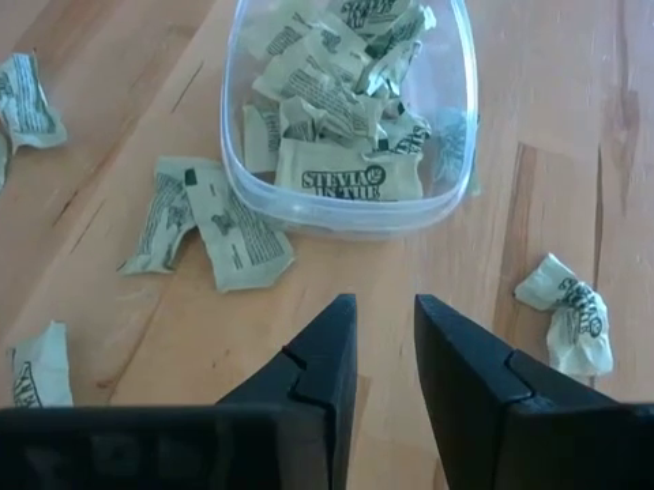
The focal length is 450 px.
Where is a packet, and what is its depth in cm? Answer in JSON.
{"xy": [248, 249], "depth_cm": 18.1}
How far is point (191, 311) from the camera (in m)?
0.172
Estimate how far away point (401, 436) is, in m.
0.164
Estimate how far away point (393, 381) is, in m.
0.171
